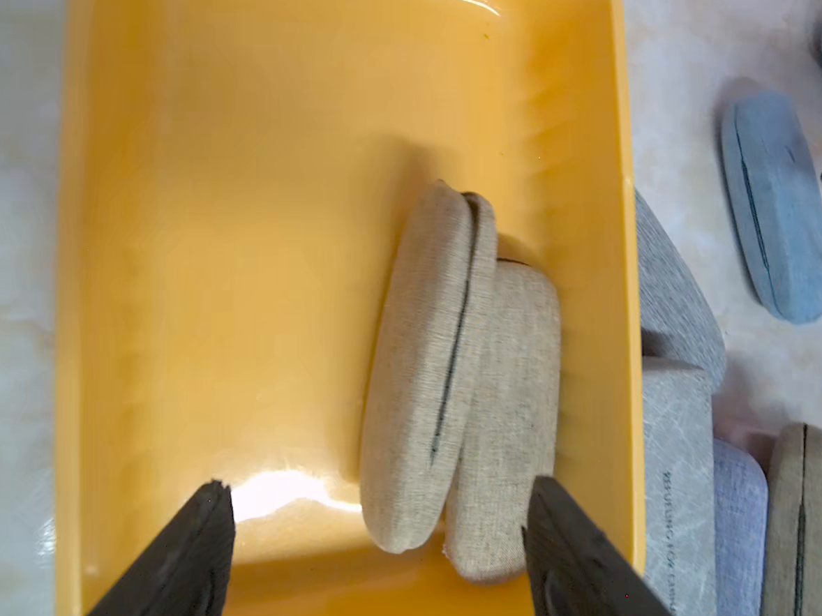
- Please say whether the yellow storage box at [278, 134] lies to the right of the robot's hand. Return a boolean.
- false
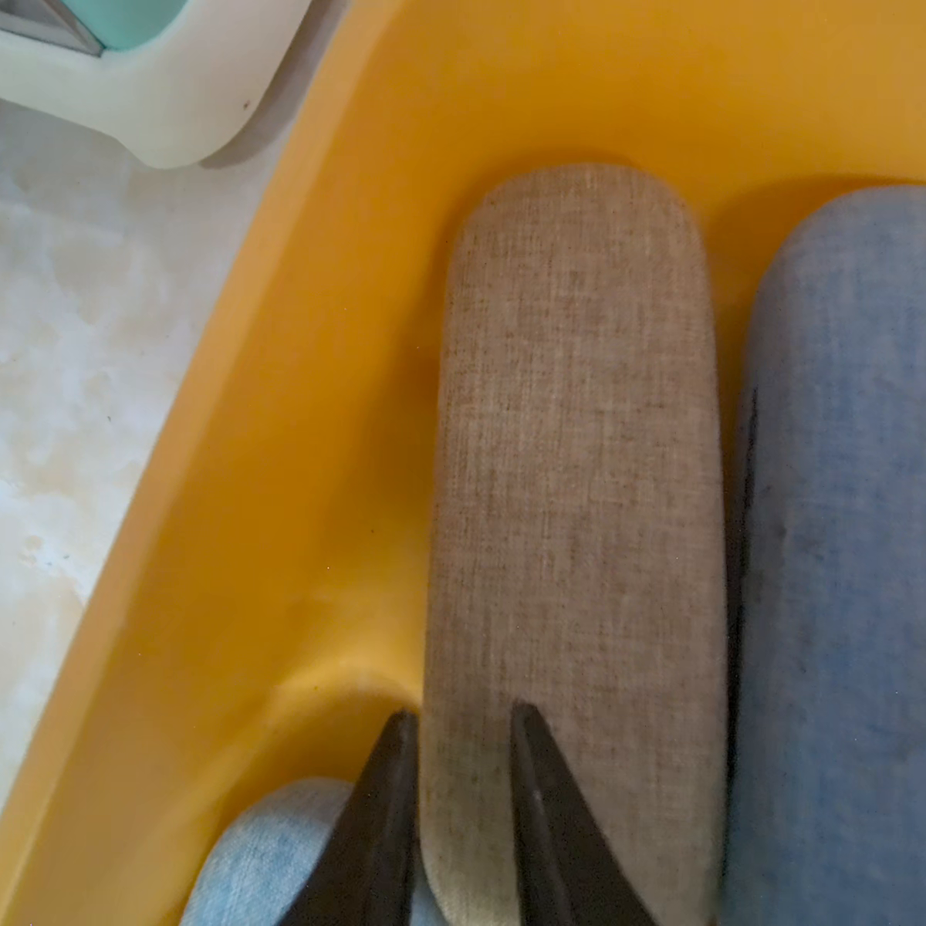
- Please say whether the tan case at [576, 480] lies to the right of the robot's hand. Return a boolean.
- true
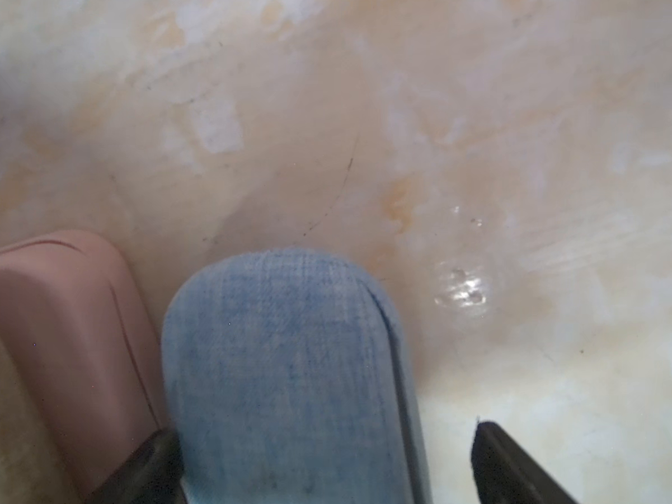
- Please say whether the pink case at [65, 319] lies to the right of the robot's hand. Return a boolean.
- false
